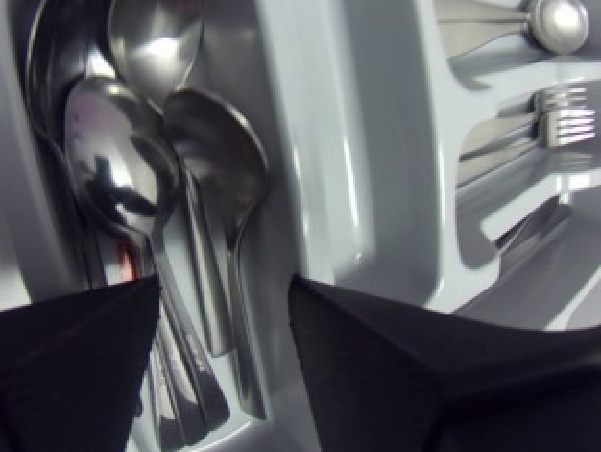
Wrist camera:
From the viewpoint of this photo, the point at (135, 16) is 92 mm away.
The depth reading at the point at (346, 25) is 129 mm.
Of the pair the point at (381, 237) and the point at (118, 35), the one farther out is the point at (381, 237).
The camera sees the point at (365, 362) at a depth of 70 mm.
